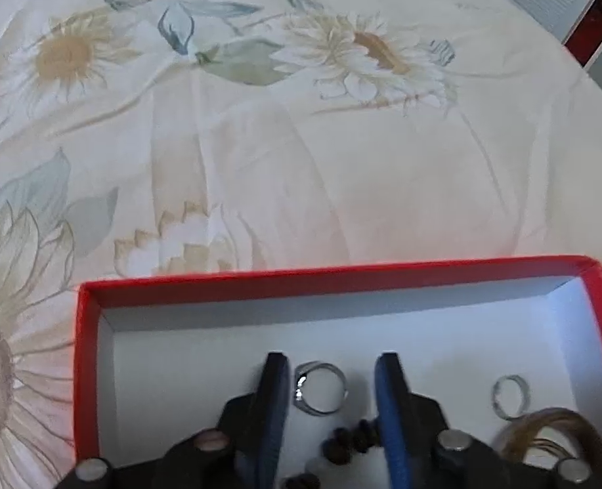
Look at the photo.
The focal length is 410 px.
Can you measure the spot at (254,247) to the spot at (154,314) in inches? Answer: 2 in.
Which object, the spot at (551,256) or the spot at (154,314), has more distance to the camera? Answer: The spot at (551,256).
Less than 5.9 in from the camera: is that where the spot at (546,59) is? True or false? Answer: False.
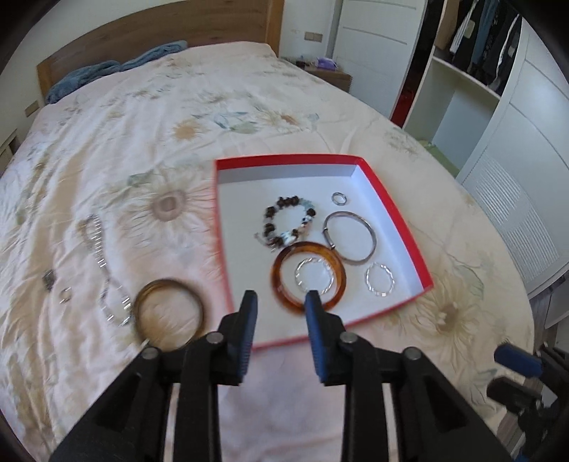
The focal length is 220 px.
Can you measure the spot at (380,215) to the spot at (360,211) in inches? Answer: 1 in.
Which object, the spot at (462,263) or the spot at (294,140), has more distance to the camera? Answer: The spot at (294,140).
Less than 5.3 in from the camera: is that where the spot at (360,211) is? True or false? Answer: False.
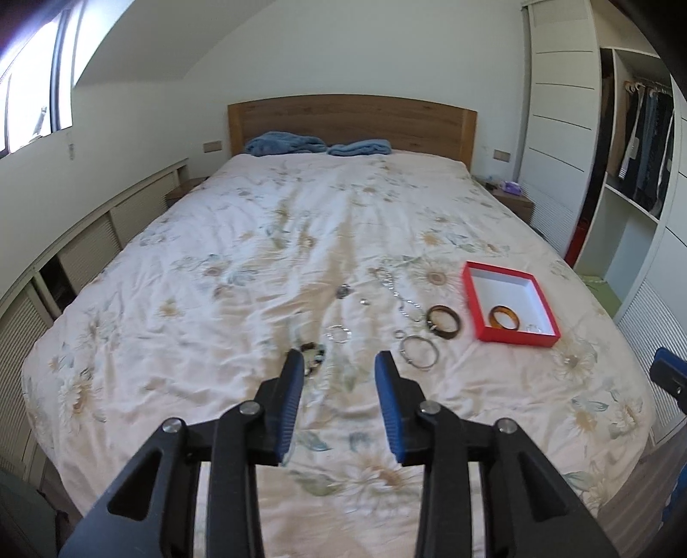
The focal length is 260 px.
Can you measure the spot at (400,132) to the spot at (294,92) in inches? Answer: 33 in.
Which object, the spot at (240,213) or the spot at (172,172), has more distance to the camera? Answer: The spot at (172,172).
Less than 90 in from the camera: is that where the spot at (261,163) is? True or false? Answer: True.
